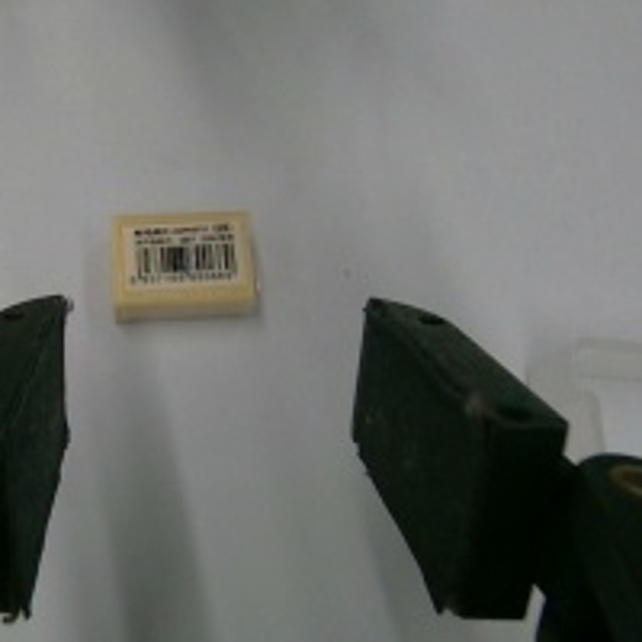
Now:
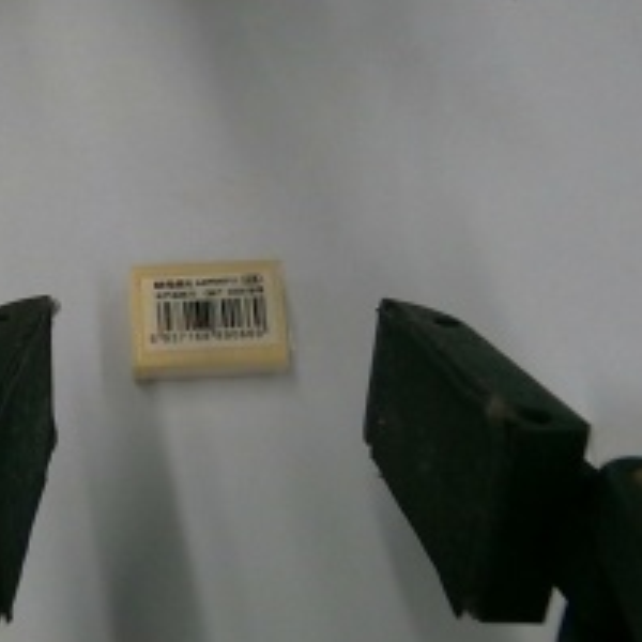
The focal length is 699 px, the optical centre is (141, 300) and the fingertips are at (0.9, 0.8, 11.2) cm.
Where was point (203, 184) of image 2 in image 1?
[179, 145]
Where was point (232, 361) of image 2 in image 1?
[204, 300]
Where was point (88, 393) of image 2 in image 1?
[74, 333]
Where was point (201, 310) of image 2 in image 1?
[176, 255]
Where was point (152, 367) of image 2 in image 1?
[132, 306]
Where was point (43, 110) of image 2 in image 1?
[32, 84]
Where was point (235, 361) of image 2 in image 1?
[207, 300]
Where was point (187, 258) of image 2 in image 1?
[164, 208]
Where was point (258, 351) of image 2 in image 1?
[228, 291]
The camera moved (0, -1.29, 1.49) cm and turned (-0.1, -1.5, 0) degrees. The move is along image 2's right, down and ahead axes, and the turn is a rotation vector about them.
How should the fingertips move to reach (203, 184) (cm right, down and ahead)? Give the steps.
Match in image 1: (179, 145)
Lens distortion: small
With the camera's turn undone = (179, 145) rotated by (0.1, 1.5, 0) degrees = (197, 143)
Disparity in y = 143 - 184 = -41 px
Pixels from centre = 143 - 300 = -157 px
Depth = (focal length * move down - pixels from centre * move ahead) / disparity = (699 * (-1.29) - (-157) * 1.49) / (-41) = (-901.71 - (-233.93)) / (-41) = -667.78 / (-41) = 16.3 cm
Right of the camera = (x - centre x) * depth / focal length = (203 - 141) * 16.3 / 699 = 1.4 cm
Down from the camera = (y - centre y) * depth / focal length = (184 - 300) * 16.3 / 699 = -2.7 cm
From the fingertips = (right, down, depth) - fingertips = (1.4, -2.7, 16.3) - (0.9, 0.8, 11.2) = (0.5, -3.5, 5.1) cm
Between the fingers? no
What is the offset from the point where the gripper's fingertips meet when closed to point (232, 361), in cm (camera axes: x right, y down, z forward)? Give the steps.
Match in image 1: (204, 300)
Lens distortion: small
With the camera's turn undone = (204, 300) rotated by (0.1, 1.5, 0) degrees = (222, 299)
Disparity in y = 299 - 361 = -62 px
Pixels from centre = 299 - 300 = -1 px
Depth = (focal length * move down - pixels from centre * move ahead) / disparity = (699 * (-1.29) - (-1) * 1.49) / (-62) = (-901.71 - (-1.49)) / (-62) = -900.22 / (-62) = 14.5 cm
Right of the camera = (x - centre x) * depth / focal length = (232 - 141) * 14.5 / 699 = 1.9 cm
Down from the camera = (y - centre y) * depth / focal length = (361 - 300) * 14.5 / 699 = 1.3 cm
From the fingertips = (right, down, depth) - fingertips = (1.9, 1.3, 14.5) - (0.9, 0.8, 11.2) = (1.0, 0.5, 3.3) cm
Between the fingers? no
